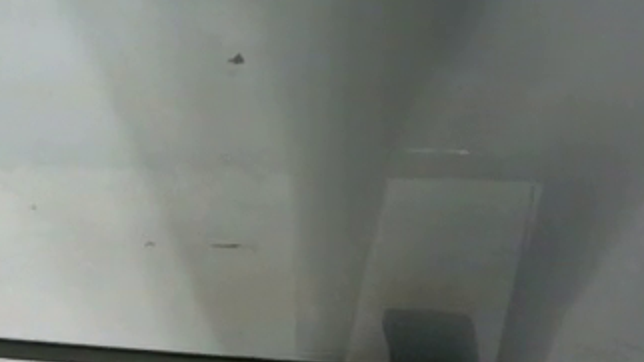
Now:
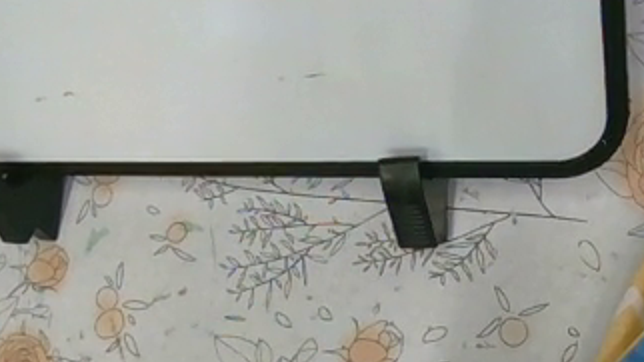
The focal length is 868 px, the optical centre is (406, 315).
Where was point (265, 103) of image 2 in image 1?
[116, 271]
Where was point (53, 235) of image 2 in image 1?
out of view
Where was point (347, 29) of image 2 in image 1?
[327, 178]
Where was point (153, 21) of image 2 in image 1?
out of view
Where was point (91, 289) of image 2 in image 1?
out of view
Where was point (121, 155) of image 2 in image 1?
out of view
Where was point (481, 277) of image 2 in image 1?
out of view
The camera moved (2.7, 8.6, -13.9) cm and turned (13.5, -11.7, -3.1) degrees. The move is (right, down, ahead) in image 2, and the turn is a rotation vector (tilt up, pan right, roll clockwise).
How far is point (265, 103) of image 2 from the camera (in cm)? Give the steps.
In image 1: (116, 271)
Lens distortion: small
Without the rotation = (116, 271) rotated by (-13.5, 11.7, 3.1) degrees = (298, 465)
Disparity in y = 465 - 103 = 362 px
Pixels from centre = 465 - 315 = 150 px
Depth = (focal length * move down - pixels from centre * move ahead) / disparity = (868 * 8.6 - 150 * (-13.9)) / 362 = (7464.8 - (-2085)) / 362 = 9549.8 / 362 = 26.4 cm
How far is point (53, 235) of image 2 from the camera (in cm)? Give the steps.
In image 1: out of view, so can't triangulate
Estimated depth: about 33.4 cm
